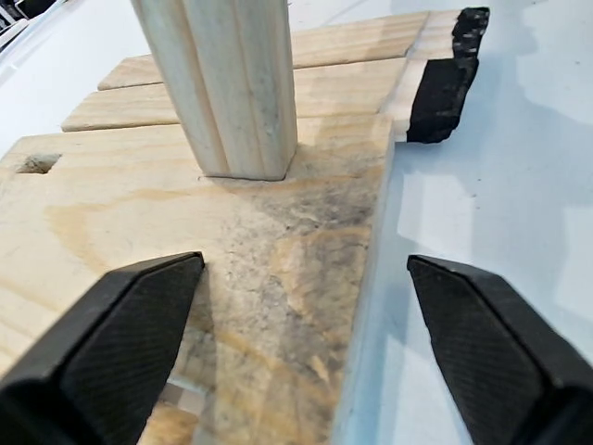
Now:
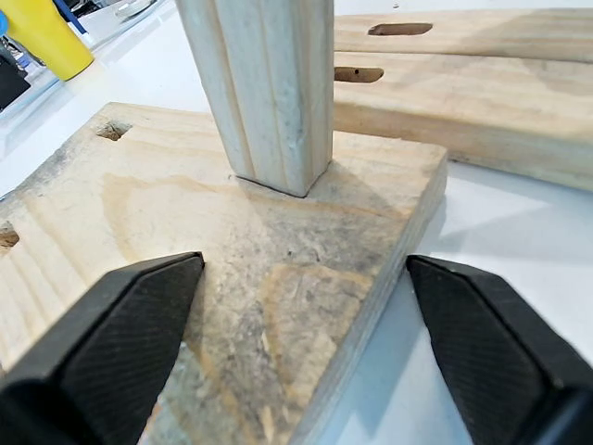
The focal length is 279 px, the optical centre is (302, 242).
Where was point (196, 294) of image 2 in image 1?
moved
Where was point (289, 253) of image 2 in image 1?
moved
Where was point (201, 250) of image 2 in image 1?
moved
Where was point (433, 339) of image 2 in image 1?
on the gripper
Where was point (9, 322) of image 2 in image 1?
out of view
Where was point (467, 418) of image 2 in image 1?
on the gripper
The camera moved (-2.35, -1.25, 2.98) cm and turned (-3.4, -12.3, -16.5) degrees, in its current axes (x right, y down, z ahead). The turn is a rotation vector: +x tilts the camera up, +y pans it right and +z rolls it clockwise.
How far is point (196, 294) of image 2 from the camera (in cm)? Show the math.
Same point in image 1: it moved, so can't triangulate
Depth ≈ 9.3 cm
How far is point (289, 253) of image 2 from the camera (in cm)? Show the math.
Same point in image 1: it moved, so can't triangulate
Depth ≈ 8.9 cm
